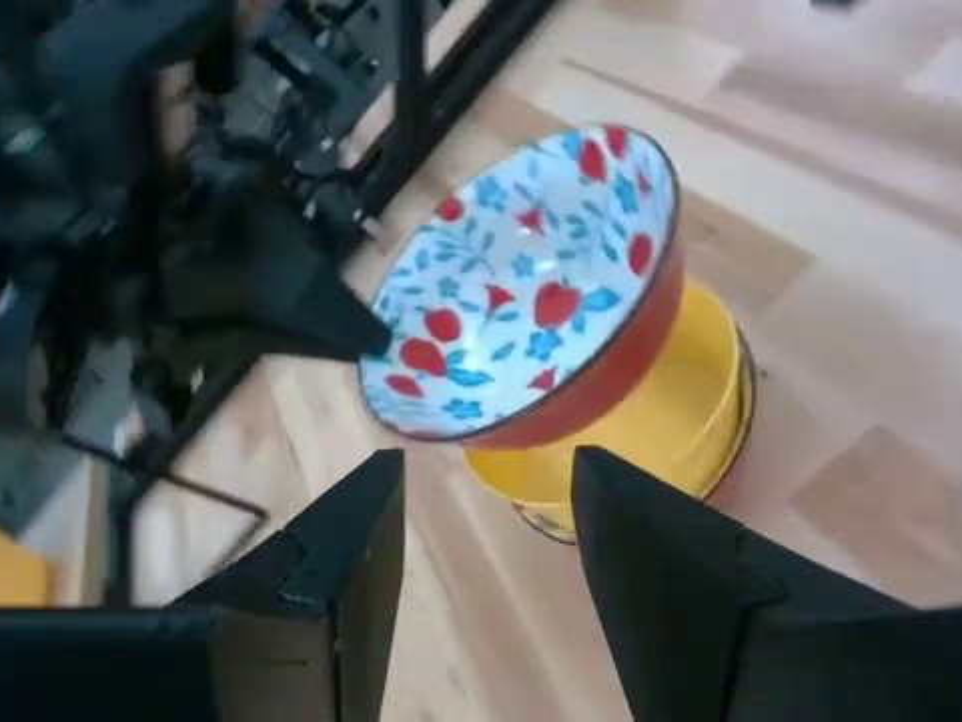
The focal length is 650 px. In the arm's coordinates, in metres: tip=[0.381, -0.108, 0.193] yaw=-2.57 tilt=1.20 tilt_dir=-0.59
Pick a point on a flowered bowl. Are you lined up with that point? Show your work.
Flowered bowl: at (526, 301)
Where the gripper would land if lowered straight down: (883, 682)
Error right in the picture: about -0.038 m
Error up in the picture: about 0.118 m
Picture right, in the arm's axes = (cos(yaw), sin(yaw)) = (cos(-2.57), sin(-2.57)) = (-0.841, -0.541)
Picture up, in the arm's axes = (-sin(yaw), cos(yaw)) = (0.541, -0.841)
Move = error right * picture right + error up * picture up = -0.038 * (-0.841, -0.541) + 0.118 * (0.541, -0.841) = (0.096, -0.079) m
Goal = tip + move = (0.381, -0.108) + (0.096, -0.079) = (0.477, -0.187) m
Length of the move = sqrt(0.096^2 + (-0.079)^2) = 0.124 m
Lined up (within 0.02 m)? 0.124 >= 0.02, so no
